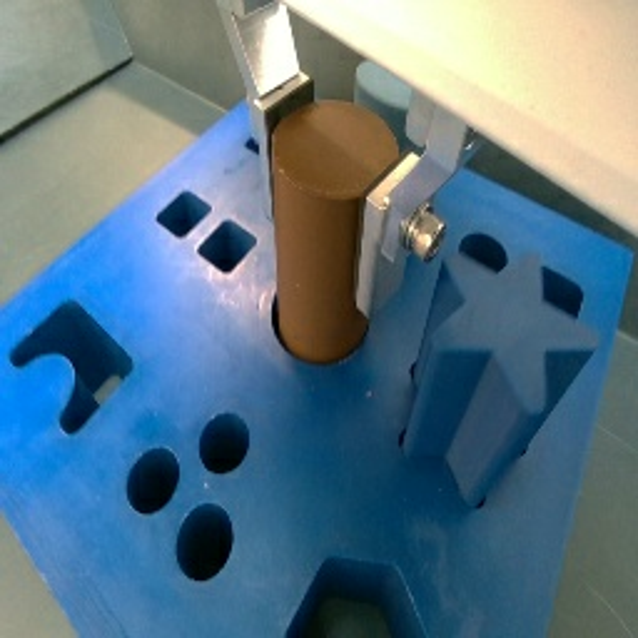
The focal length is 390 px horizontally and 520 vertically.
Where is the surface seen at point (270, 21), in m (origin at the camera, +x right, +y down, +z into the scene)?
(-0.013, -0.071, 0.123)

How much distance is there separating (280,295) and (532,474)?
103mm

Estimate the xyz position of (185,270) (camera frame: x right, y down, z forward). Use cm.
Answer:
(-6.0, -1.7, 18.6)

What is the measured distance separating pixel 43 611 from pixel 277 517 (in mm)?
116

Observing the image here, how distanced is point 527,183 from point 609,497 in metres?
0.133

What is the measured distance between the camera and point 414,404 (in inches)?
4.85

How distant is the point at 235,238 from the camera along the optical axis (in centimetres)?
20.8

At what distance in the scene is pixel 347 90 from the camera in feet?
0.921

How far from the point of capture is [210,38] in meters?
0.329

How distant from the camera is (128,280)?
18.4 centimetres

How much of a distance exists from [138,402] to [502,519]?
0.136 m

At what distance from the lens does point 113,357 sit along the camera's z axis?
0.591 feet

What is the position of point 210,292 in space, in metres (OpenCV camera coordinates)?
(-0.046, -0.009, 0.178)

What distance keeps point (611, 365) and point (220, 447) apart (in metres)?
0.213

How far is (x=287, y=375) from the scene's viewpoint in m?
0.156

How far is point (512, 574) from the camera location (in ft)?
0.392

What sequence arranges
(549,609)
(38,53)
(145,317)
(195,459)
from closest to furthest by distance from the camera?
(549,609) < (195,459) < (145,317) < (38,53)

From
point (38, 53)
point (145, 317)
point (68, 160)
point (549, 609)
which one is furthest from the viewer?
point (38, 53)

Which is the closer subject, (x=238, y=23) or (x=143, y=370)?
(x=238, y=23)

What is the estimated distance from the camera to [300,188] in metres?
0.115

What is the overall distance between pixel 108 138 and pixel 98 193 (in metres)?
0.057

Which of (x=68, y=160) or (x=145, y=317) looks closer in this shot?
(x=145, y=317)
